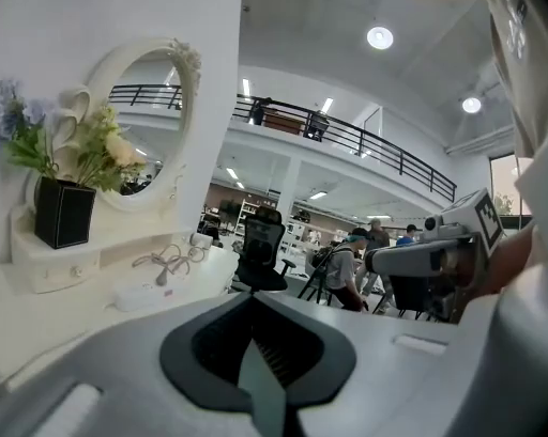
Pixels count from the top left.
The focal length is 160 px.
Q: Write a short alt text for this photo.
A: Robot's view of a white vanity in a busy workspace
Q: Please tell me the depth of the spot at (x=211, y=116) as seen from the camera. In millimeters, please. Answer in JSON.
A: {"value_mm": 911}
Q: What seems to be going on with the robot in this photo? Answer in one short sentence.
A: The robot seems to be set up to work at a white dressing table, but the exact task isn't clear.
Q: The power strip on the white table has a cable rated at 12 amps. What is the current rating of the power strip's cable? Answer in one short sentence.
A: The power strip's cable is rated at 12 amps.
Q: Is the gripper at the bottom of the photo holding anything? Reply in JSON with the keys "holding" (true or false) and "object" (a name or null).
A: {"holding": false, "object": null}
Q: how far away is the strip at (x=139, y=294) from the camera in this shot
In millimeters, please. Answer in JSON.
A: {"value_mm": 271}
